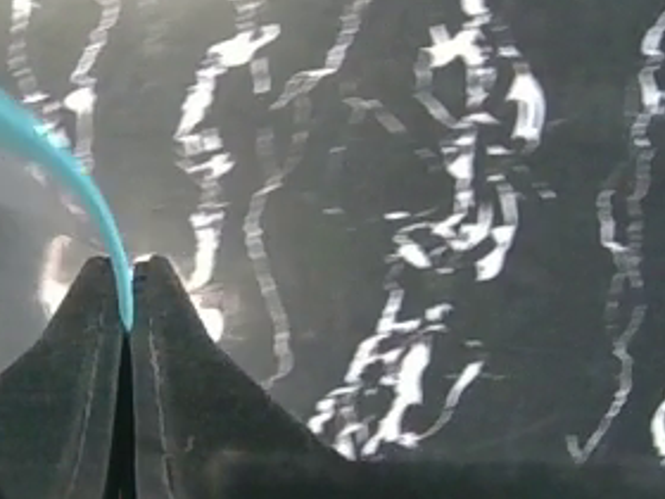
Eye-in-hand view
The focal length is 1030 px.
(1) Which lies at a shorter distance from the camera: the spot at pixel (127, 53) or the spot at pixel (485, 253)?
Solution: It looks like the spot at pixel (127, 53) is nearer.
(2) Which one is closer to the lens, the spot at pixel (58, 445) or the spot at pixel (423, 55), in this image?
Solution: That would be the spot at pixel (58, 445).
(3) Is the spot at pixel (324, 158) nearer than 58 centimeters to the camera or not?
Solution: Yep
